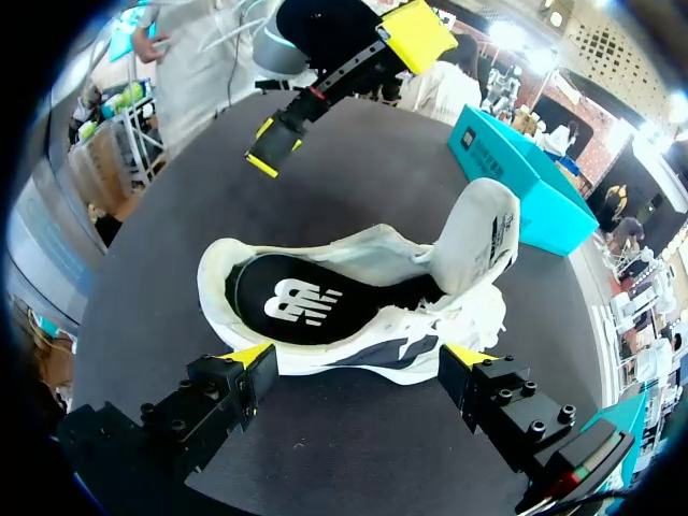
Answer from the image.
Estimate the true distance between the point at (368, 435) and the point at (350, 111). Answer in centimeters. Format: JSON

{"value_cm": 71.3}

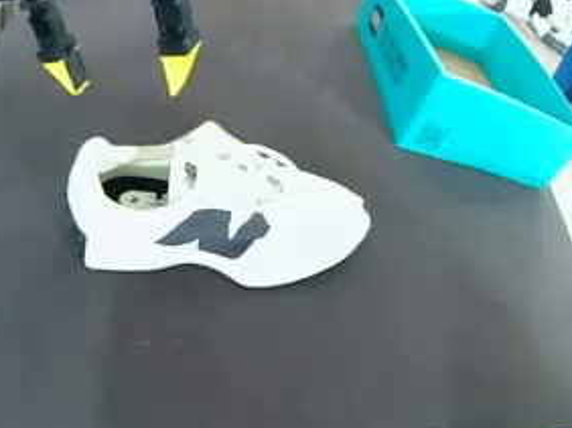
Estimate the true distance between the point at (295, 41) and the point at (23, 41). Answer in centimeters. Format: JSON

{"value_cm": 45.7}

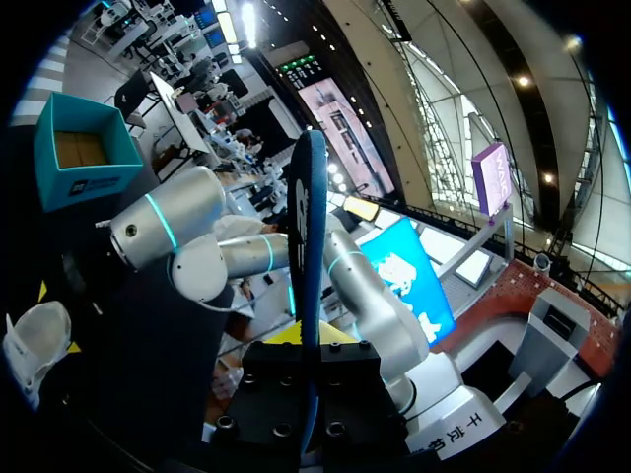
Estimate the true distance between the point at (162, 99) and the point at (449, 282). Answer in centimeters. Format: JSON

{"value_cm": 404.0}

